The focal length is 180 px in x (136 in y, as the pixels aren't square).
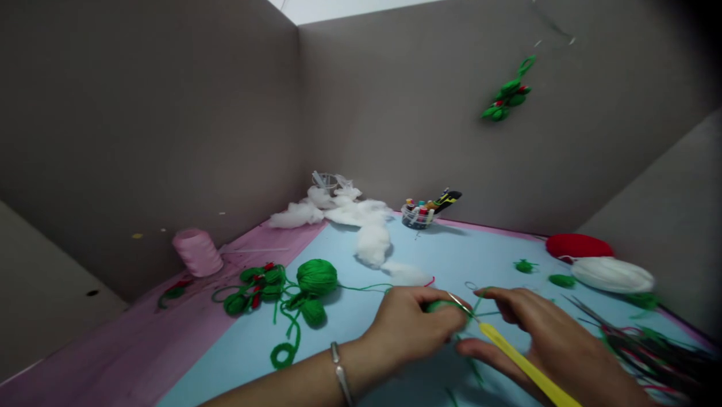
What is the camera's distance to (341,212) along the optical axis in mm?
500

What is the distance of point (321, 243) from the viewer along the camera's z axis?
0.422m

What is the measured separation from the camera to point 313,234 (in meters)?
0.451

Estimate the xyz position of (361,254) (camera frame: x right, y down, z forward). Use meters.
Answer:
(-0.001, 0.136, 0.368)

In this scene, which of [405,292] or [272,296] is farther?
[272,296]

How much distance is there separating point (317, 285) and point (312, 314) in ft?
0.148

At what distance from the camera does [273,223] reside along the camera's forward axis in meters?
0.422

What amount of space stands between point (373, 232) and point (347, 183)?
0.828 feet

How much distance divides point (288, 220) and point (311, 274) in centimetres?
21.3

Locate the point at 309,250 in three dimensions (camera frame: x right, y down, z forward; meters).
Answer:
(-0.116, 0.141, 0.393)

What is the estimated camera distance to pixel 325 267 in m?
0.282

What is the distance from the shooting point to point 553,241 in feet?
1.631

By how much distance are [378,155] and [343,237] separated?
371mm

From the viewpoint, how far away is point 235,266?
316 mm

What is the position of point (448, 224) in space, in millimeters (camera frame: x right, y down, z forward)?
(260, 83, 588)

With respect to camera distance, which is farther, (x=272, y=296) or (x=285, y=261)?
(x=285, y=261)

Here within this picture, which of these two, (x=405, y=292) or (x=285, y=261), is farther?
(x=285, y=261)

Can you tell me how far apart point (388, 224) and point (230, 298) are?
0.411 m

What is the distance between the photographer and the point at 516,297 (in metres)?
0.194

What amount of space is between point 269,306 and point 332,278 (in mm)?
108

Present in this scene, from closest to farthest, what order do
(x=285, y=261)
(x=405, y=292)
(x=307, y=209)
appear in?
(x=405, y=292)
(x=285, y=261)
(x=307, y=209)

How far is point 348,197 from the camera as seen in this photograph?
0.548 metres

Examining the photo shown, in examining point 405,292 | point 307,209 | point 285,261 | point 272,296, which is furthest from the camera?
point 307,209
